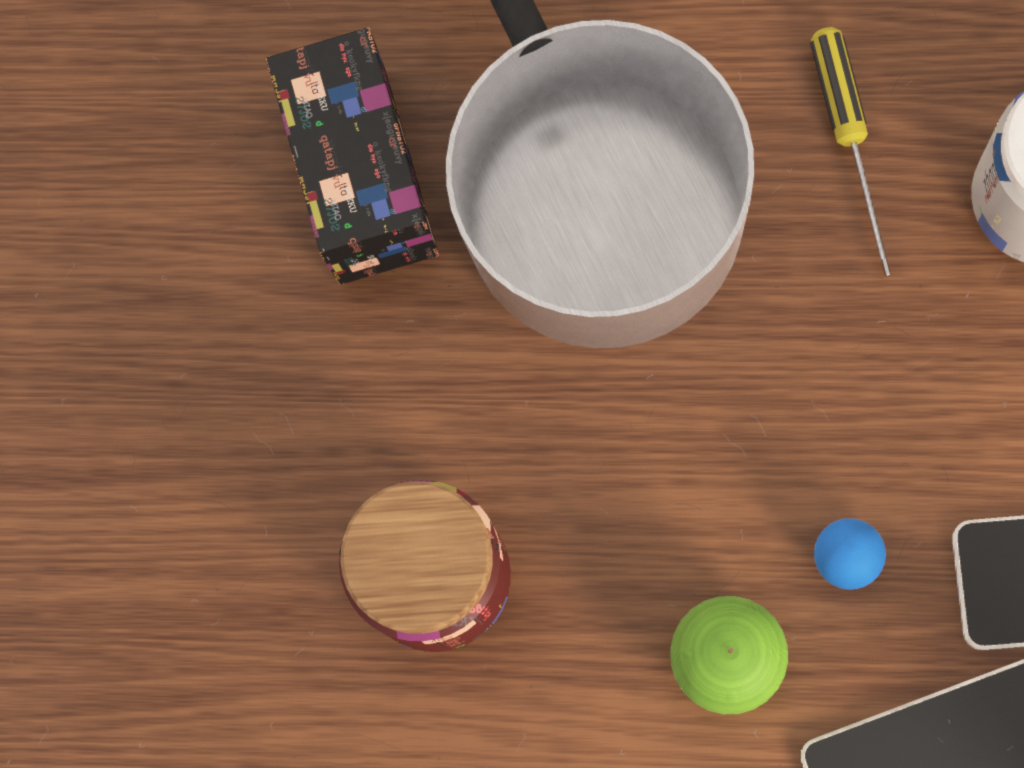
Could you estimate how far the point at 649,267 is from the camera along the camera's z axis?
4.204 feet

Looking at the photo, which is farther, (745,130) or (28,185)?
(28,185)

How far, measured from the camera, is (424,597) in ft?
3.771

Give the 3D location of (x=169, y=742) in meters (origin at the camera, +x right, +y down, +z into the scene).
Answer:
(-0.197, 0.206, 1.252)

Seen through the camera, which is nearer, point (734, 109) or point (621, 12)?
point (734, 109)

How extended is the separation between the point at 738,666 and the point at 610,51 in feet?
1.176

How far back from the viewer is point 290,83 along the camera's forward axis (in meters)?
1.240

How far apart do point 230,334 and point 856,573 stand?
392 mm

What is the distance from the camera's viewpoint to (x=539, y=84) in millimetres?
1283

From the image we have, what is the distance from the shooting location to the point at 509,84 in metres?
1.253

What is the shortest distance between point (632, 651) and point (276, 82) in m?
0.382

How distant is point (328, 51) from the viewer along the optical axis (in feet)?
4.074

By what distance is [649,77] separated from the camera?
1282 mm

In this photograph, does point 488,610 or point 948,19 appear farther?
point 948,19

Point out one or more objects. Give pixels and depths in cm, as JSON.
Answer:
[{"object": "box", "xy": [352, 156], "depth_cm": 122.9}, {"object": "pot", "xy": [599, 178], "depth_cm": 129.4}]

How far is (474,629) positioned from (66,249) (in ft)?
1.138

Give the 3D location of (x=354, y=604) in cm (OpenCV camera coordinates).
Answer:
(-8.4, 11.8, 117.0)

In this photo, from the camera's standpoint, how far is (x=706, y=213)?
128.5cm
